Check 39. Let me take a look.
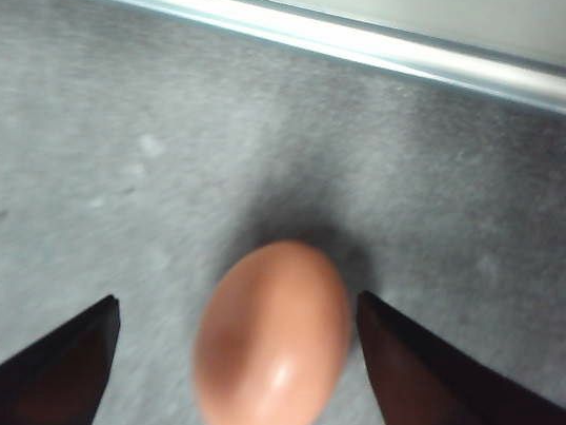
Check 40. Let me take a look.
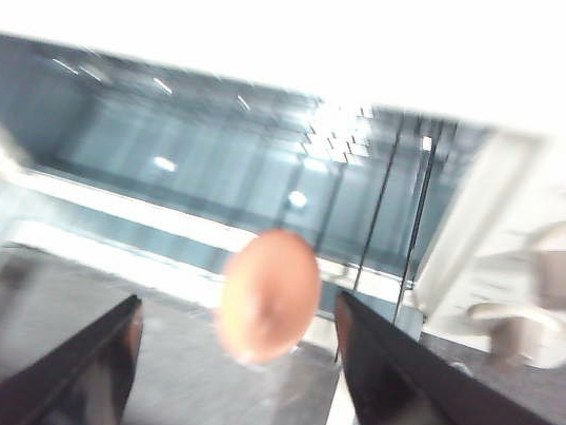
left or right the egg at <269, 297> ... right
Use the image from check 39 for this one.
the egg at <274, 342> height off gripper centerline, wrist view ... 0.3 inches down
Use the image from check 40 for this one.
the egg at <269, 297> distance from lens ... 8.4 inches
